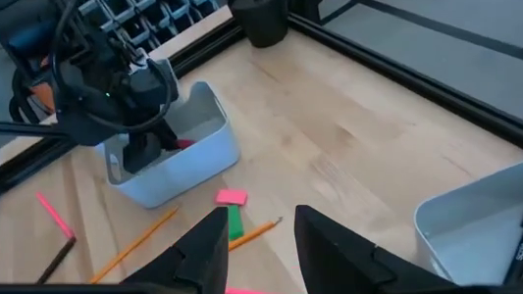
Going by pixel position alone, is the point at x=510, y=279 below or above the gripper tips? The point at x=510, y=279 appears below the gripper tips in the image.
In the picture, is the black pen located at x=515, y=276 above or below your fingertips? The black pen located at x=515, y=276 appears below the fingertips in the picture.
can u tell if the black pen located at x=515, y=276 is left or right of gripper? Looks like right.
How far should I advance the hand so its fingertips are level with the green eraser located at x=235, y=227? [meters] Approx. 0.270 metres.
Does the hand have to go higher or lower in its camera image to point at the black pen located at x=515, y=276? Down, as the camera sees it.
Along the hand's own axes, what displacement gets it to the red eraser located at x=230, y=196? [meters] It's 0.011 metres left, 0.147 metres down and 0.315 metres forward in the gripper's frame.
